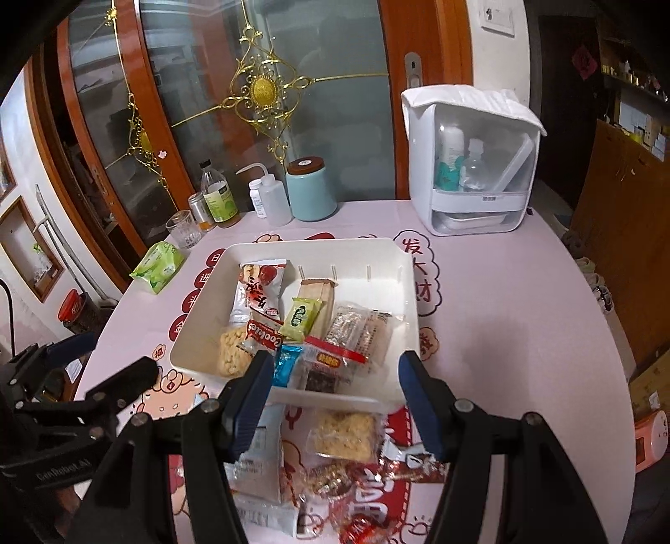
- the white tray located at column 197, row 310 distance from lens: 34.3 cm
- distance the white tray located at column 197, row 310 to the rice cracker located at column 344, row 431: 26.6 cm
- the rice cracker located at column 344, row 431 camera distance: 25.4 cm
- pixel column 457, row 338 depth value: 34.0 cm
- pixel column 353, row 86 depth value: 44.3 cm
